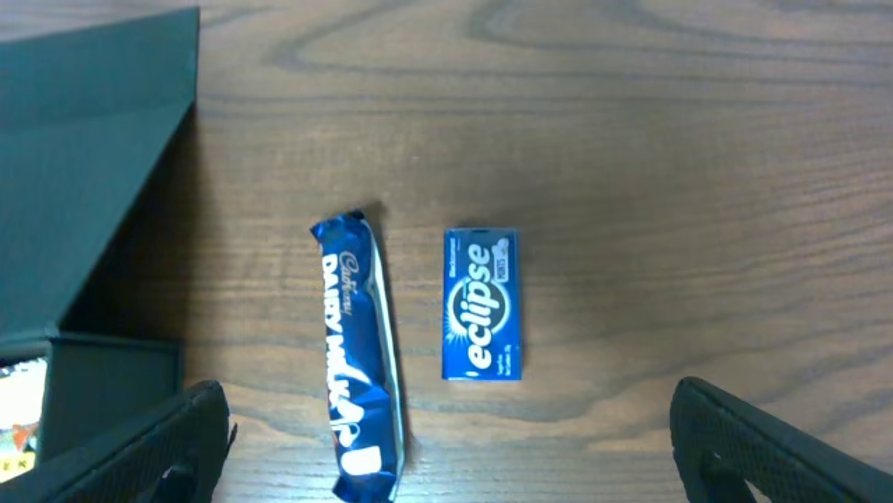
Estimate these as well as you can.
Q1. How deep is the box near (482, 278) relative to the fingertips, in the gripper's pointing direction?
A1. Roughly 13.3 cm

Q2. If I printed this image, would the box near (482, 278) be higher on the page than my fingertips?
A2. Yes

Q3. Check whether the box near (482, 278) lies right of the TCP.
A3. Yes

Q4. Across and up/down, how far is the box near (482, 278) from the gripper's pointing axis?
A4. Right 1.9 cm, down 3.8 cm

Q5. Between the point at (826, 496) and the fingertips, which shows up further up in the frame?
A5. The fingertips

